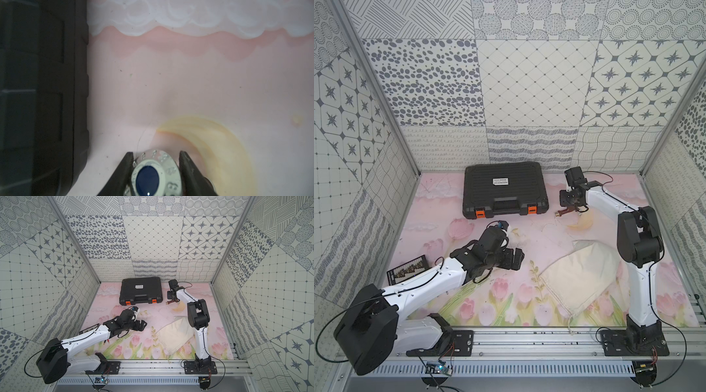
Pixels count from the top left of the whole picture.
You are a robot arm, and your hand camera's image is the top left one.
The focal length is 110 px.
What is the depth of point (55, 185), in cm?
9.1
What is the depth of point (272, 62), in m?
0.149
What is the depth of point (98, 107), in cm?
15.1
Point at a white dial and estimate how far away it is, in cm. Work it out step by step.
Position in the image: (153, 176)
Edge pixels: (132, 172), (179, 172)
Apparent size = 179 - 132 = 47 px
True size: about 3.2 cm
Depth = focal length * true size / apparent size = 110 * 3.2 / 47 = 7.5 cm
